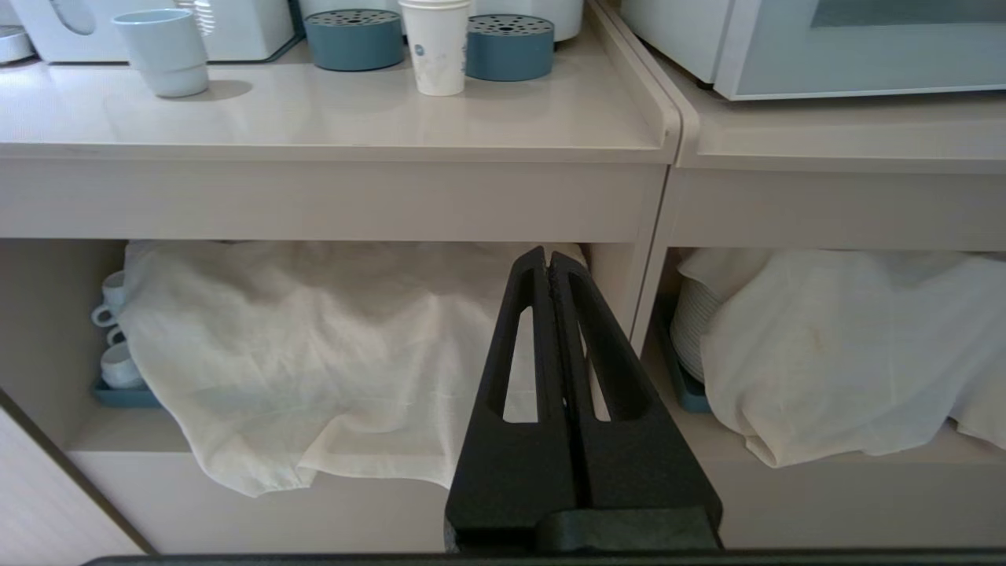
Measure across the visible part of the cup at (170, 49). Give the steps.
True size ≈ 7.3 cm
Edge pixels: (130, 63), (201, 40)
Size in the image = √((201 − 130)² + (63 − 40)²) = 75 px
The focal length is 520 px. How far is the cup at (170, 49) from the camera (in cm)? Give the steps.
Distance = focal length × true size / size in the image = 520 × 7.3 / 75 = 50.6 cm
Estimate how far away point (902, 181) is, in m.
0.468
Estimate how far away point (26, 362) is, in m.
0.707
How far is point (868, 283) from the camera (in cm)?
68.2
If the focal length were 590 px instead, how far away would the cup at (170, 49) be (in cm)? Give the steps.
Distance = focal length × true size / size in the image = 590 × 7.3 / 75 = 57.4 cm
